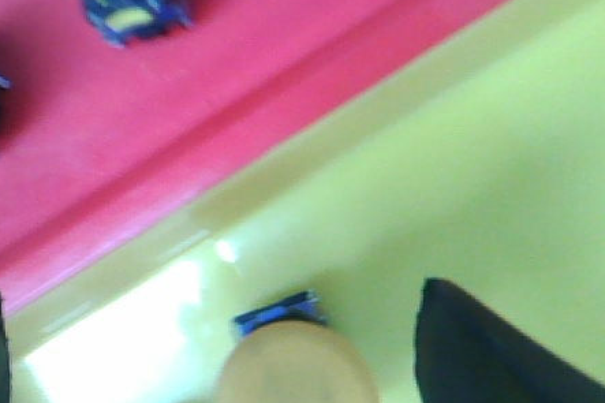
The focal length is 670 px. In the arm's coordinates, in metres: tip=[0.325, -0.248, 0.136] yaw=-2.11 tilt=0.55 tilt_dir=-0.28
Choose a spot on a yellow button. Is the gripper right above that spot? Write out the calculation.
Yellow button: at (297, 392)
Where the gripper would land: (256, 316)
Offset right in the image: about 0.009 m
Offset up in the image: about -0.017 m
Image right, in the arm's axes = (cos(yaw), sin(yaw)) = (cos(-2.11), sin(-2.11)) = (-0.513, -0.858)
Image up, in the arm's axes = (-sin(yaw), cos(yaw)) = (0.858, -0.513)
Move = offset right * image right + offset up * image up = 0.009 * (-0.513, -0.858) + (-0.017) * (0.858, -0.513) = (-0.019, 0.001) m
Target = tip + move = (0.325, -0.248) + (-0.019, 0.001) = (0.306, -0.247) m
Length of the move = sqrt((-0.019)^2 + 0.001^2) = 0.019 m
Lined up (within 0.02 m)? 0.019 < 0.02, so yes
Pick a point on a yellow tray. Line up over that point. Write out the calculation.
Yellow tray: at (490, 171)
Where the gripper would land: (256, 316)
Offset right in the image: about 0.071 m
Offset up in the image: about 0.040 m
Image right, in the arm's axes = (cos(yaw), sin(yaw)) = (cos(-2.11), sin(-2.11)) = (-0.513, -0.858)
Image up, in the arm's axes = (-sin(yaw), cos(yaw)) = (0.858, -0.513)
Move = offset right * image right + offset up * image up = 0.071 * (-0.513, -0.858) + 0.040 * (0.858, -0.513) = (-0.002, -0.081) m
Target = tip + move = (0.325, -0.248) + (-0.002, -0.081) = (0.323, -0.329) m
Length of the move = sqrt((-0.002)^2 + (-0.081)^2) = 0.081 m
Lined up already (within 0.02 m)? 0.081 >= 0.02, so no
